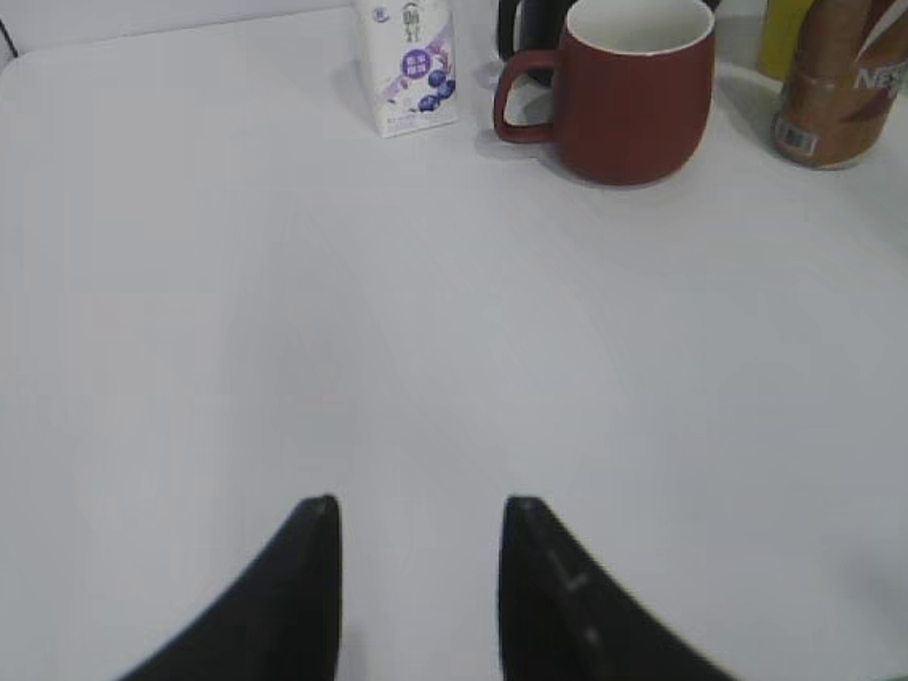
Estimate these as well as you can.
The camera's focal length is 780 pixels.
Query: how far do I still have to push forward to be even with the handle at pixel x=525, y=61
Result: 36.7 centimeters.
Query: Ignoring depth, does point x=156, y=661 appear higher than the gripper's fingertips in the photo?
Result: No.
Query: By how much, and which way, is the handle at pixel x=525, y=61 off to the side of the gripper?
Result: Right 6.4 centimeters.
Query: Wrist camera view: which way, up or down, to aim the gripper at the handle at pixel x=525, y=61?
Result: Up.
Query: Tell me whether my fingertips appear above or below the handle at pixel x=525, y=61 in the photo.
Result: Below.
